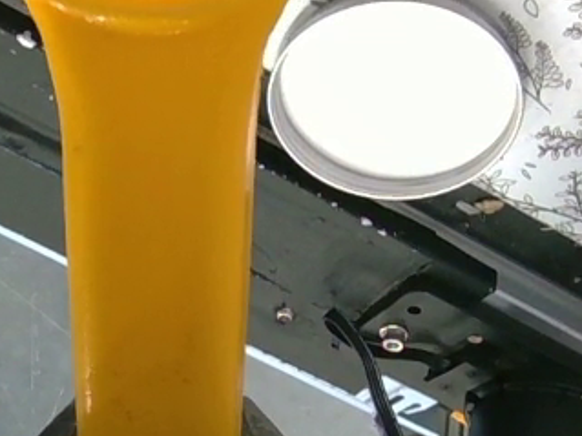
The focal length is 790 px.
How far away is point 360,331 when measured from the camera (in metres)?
0.39

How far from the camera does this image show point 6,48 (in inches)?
12.25

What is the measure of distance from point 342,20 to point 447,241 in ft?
0.42

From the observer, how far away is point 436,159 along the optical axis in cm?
31.2

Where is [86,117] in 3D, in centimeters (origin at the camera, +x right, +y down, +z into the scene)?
(-2.2, -1.1, 8.6)

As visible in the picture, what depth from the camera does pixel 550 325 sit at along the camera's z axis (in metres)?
0.37

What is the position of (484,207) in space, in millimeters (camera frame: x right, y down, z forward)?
(80, -3, 352)

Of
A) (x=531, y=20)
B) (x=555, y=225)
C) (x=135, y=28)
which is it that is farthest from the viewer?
(x=555, y=225)

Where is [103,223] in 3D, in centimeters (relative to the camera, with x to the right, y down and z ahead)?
(-2.2, 0.1, 8.9)

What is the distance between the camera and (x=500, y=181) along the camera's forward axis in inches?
12.57

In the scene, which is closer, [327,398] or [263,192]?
[263,192]

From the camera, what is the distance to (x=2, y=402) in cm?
55.0

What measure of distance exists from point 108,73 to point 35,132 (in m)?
0.28

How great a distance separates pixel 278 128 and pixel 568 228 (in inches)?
4.81

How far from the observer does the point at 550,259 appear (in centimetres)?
37.0

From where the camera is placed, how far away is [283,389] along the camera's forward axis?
45.7cm

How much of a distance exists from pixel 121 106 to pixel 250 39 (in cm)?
1.5

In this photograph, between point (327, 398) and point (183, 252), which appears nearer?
point (183, 252)

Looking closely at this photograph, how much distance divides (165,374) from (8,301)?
381 millimetres

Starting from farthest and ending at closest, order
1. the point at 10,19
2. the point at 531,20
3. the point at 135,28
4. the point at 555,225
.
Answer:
the point at 555,225 > the point at 10,19 > the point at 531,20 > the point at 135,28

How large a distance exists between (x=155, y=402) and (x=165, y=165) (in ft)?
0.10

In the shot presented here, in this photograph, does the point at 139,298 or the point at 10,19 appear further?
the point at 10,19

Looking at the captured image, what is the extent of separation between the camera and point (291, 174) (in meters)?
0.34
